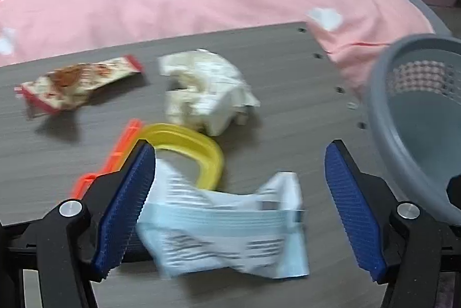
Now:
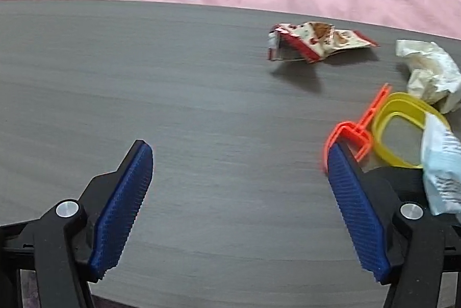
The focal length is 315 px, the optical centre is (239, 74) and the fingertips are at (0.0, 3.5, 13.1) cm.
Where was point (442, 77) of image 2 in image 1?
[206, 92]
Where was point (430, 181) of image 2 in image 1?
[157, 240]
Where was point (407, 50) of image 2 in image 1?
[169, 69]
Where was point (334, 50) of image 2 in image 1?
[92, 90]
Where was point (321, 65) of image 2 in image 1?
[82, 109]
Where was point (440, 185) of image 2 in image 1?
[171, 243]
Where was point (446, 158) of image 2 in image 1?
[171, 212]
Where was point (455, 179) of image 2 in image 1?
[189, 235]
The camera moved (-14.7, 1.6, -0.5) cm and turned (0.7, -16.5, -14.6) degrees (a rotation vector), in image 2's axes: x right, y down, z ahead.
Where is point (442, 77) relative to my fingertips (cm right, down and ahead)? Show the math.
In image 1: (206, 92)
Lens distortion: too large to triangulate
Estimated depth ≈ 24.7 cm
Right of the camera ≈ 18.8 cm
Down from the camera ≈ 0.3 cm
From the fingertips = (right, down, depth) - fingertips = (18.8, 0.3, 24.7) - (0.0, 3.5, 13.1) = (18.8, -3.2, 11.6) cm
Between the fingers? no
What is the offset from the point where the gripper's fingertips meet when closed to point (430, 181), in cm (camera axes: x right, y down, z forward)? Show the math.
In image 1: (157, 240)
Lens distortion: too large to triangulate
Estimated depth ≈ 16.6 cm
Right of the camera ≈ 12.2 cm
Down from the camera ≈ 6.8 cm
From the fingertips = (right, down, depth) - fingertips = (12.2, 6.8, 16.6) - (0.0, 3.5, 13.1) = (12.2, 3.3, 3.5) cm
Between the fingers? no
